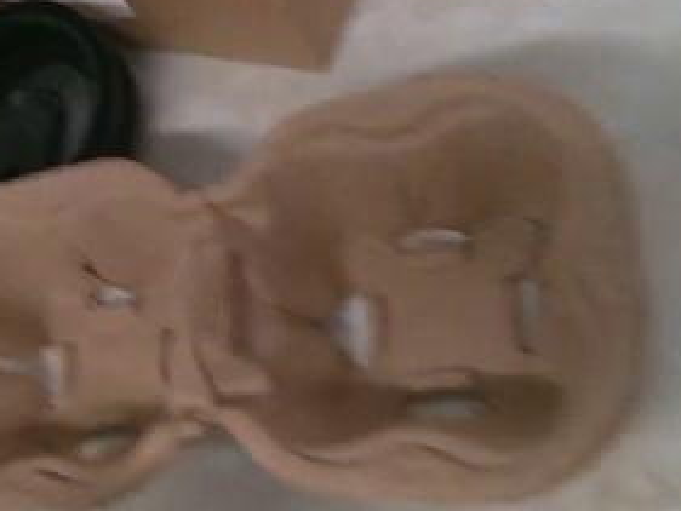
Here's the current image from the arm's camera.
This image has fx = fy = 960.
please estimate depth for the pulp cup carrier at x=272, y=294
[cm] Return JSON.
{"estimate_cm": 26.9}
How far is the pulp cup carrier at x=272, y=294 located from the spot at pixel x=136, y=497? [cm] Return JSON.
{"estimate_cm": 8.1}
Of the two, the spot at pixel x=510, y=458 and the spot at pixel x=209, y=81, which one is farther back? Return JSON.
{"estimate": "spot at pixel x=209, y=81"}
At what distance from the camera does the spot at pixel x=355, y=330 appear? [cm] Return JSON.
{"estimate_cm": 28.6}
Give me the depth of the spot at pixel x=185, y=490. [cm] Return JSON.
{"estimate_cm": 28.7}
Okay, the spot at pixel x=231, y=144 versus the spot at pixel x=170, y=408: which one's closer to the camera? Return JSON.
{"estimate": "spot at pixel x=170, y=408"}
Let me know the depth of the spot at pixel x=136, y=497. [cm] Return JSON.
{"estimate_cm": 29.1}
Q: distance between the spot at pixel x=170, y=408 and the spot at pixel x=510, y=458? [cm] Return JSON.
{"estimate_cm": 9.1}
